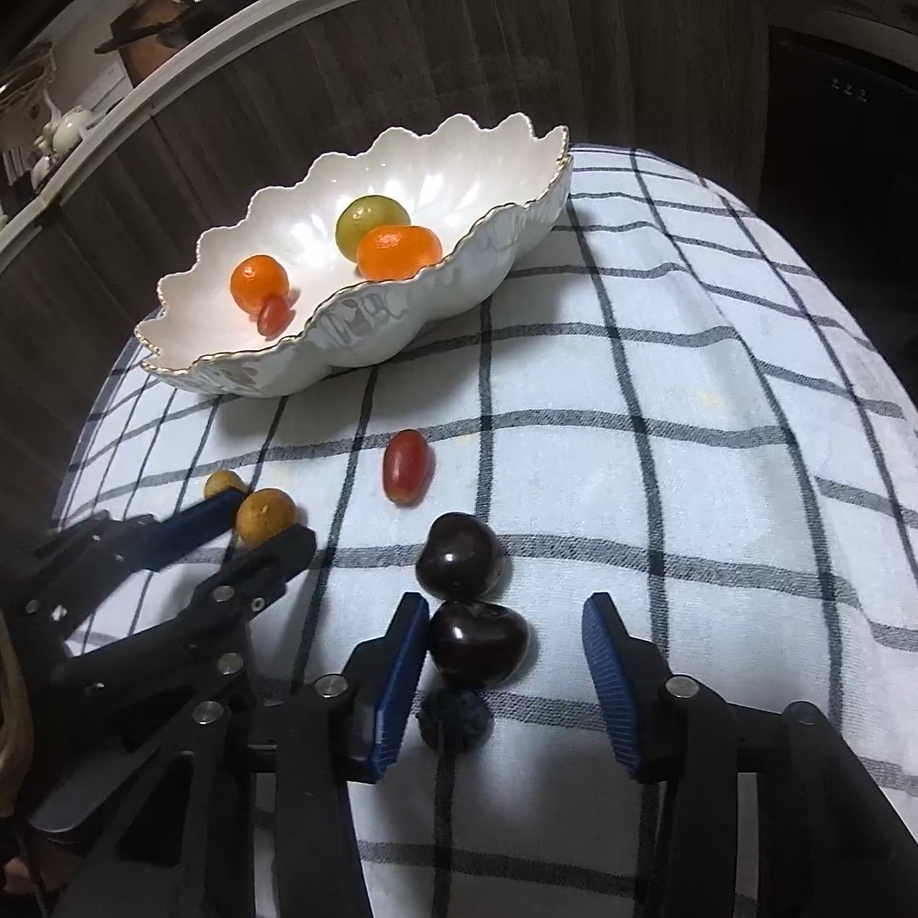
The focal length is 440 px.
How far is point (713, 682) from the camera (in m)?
0.109
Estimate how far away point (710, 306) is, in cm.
16.8
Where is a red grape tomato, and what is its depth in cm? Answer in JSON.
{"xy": [407, 467], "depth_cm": 15.8}
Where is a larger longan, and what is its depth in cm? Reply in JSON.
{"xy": [264, 513], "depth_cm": 15.0}
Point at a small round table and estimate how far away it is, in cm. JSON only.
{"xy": [781, 494], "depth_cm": 12.3}
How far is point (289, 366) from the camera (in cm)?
15.5
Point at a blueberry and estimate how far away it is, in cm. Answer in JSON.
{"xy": [454, 716], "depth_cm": 11.0}
